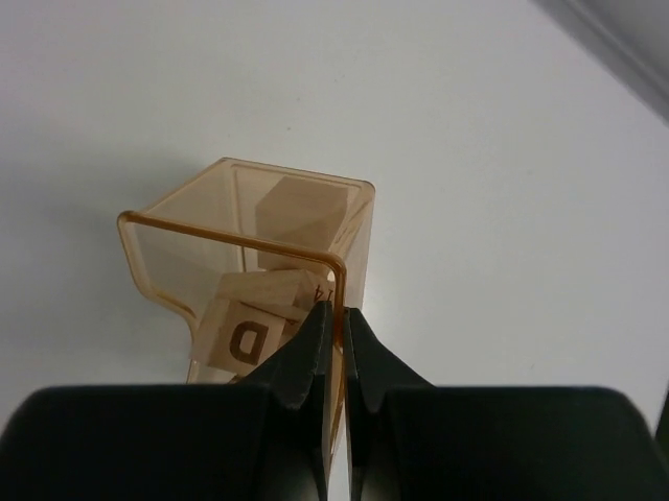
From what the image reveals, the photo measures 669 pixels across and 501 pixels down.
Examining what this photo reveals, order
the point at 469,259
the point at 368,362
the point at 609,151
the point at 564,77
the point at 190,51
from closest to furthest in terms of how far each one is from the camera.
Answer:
the point at 368,362 → the point at 190,51 → the point at 469,259 → the point at 564,77 → the point at 609,151

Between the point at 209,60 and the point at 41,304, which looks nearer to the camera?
the point at 41,304

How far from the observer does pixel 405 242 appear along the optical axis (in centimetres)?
32.8

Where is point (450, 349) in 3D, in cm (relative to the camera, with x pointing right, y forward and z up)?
(9.1, 34.7, -7.9)

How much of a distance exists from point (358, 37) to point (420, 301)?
211 millimetres

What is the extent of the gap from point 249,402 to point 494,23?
1.338ft

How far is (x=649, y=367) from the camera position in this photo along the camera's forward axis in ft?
1.451

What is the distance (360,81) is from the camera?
0.310 m

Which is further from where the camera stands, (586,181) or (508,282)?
(586,181)

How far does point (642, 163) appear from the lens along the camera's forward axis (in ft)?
1.404

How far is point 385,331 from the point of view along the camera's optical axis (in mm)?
324

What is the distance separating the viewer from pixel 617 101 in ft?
1.351

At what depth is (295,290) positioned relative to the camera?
0.519 feet

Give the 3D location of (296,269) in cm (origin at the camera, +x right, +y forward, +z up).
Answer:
(-1.8, 15.9, -0.5)

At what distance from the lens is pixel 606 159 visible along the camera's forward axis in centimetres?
40.8

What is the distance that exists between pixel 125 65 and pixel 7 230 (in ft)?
0.397

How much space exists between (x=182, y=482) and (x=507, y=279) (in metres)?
0.373
